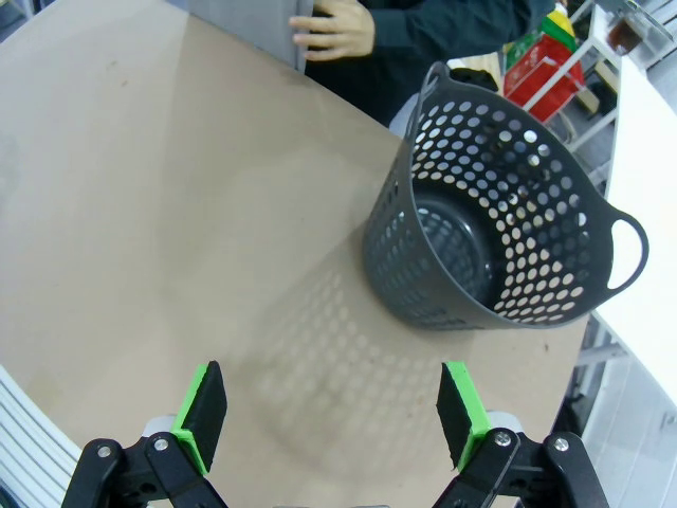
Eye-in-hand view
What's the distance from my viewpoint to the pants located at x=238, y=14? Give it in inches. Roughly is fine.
19 inches.

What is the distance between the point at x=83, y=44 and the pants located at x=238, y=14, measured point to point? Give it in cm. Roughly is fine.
28 centimetres.

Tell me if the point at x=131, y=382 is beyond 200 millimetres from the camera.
Yes.

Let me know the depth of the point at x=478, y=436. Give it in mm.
98 millimetres.

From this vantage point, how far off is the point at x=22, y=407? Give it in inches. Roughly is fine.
12 inches.

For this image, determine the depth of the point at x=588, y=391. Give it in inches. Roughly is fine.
53 inches.

